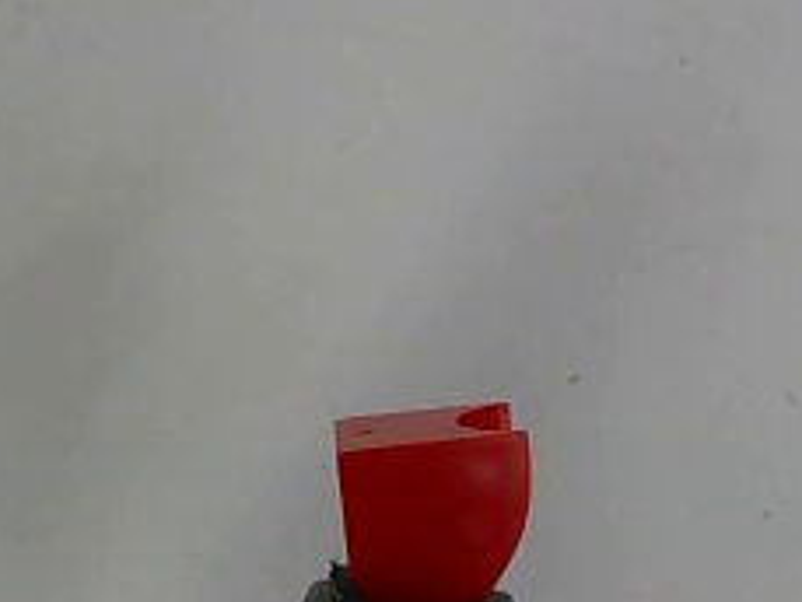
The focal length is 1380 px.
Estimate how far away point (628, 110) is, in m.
0.402
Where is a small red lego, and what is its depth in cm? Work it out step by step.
Location: (432, 477)
Edge pixels: (354, 583), (504, 566)
Apparent span = √((504 − 354)² + (583 − 566)²) = 151 px
Physical span ≈ 1.5 cm
Distance from the camera = focal length × physical span / apparent span = 1380 × 1.5 / 151 = 13.7 cm
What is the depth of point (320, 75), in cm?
37.3
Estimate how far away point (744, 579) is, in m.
0.391
